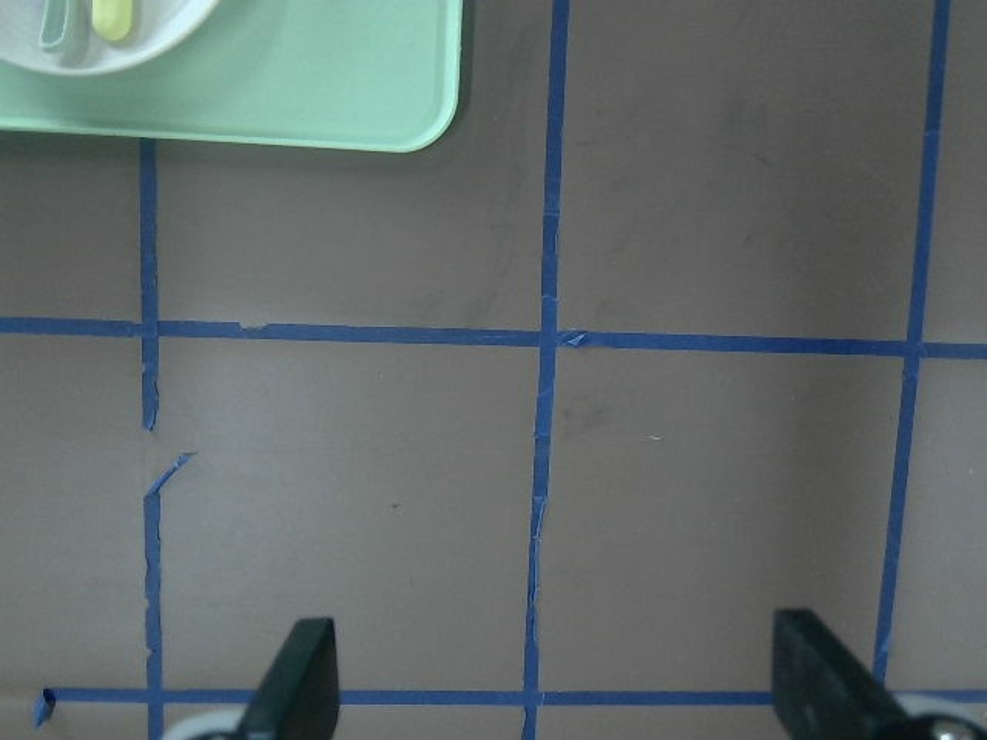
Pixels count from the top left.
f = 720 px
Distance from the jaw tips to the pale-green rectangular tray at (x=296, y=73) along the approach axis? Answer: Close to 11.0 in.
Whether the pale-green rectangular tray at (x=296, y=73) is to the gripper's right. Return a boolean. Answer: false
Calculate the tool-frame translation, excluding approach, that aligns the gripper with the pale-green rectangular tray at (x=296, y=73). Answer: It's 5.2 in left and 8.1 in up in the gripper's frame.
